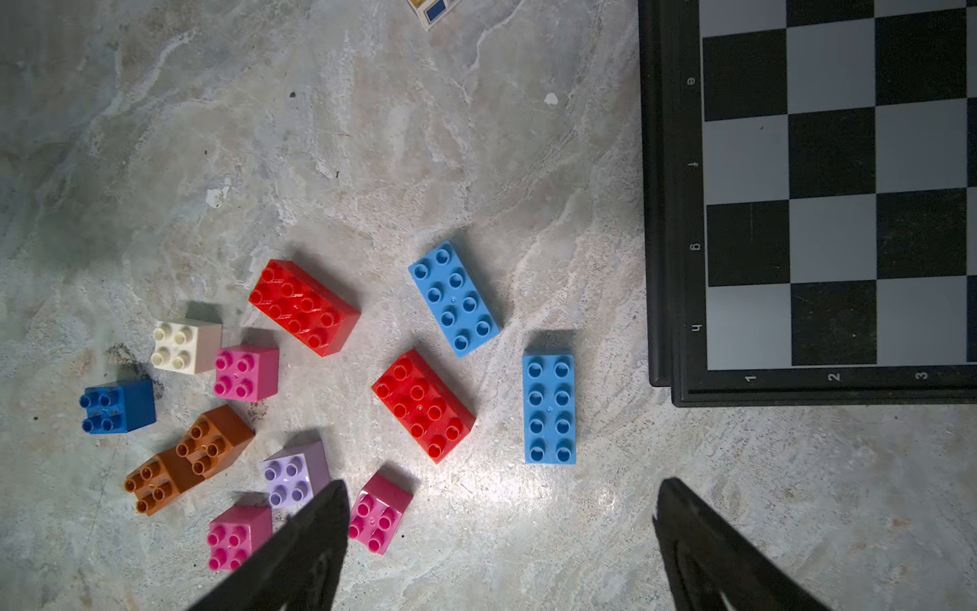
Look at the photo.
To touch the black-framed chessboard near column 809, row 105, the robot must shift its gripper 15 cm to the right, 9 cm up and 13 cm forward.
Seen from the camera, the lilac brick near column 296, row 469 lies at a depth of 23 cm.
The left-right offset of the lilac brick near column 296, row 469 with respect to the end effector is 13 cm to the left.
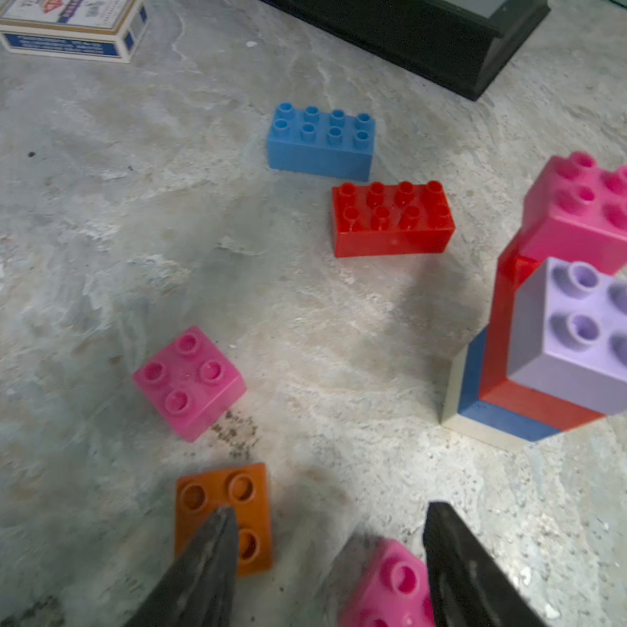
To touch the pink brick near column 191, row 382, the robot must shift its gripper 5 cm to the left, 0 cm up and 5 cm forward.
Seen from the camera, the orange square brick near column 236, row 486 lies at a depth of 12 cm.
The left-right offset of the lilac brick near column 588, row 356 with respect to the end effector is 7 cm to the right.
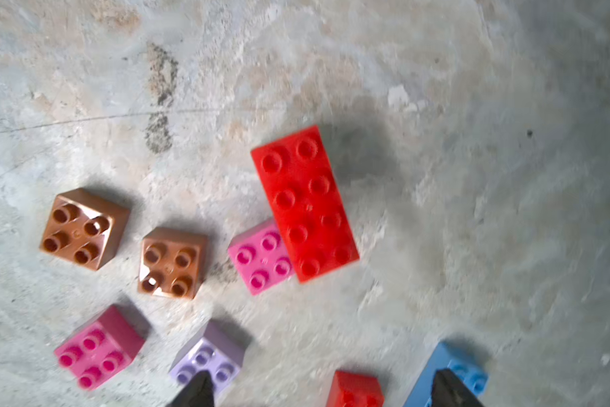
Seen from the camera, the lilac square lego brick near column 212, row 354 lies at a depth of 20 cm.
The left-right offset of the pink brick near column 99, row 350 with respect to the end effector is 13 cm to the left.
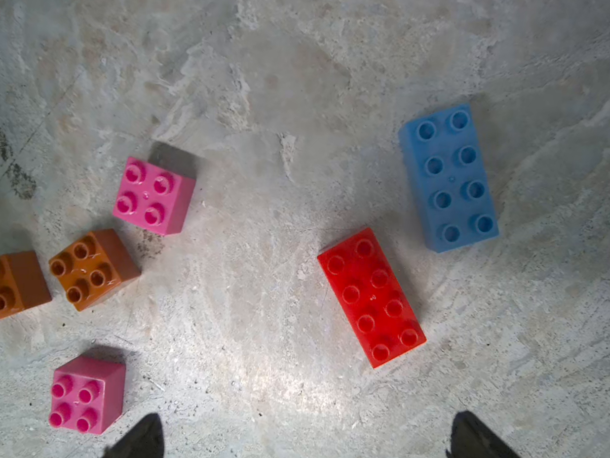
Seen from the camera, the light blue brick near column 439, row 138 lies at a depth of 16 cm.
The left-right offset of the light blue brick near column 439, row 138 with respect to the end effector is 6 cm to the right.
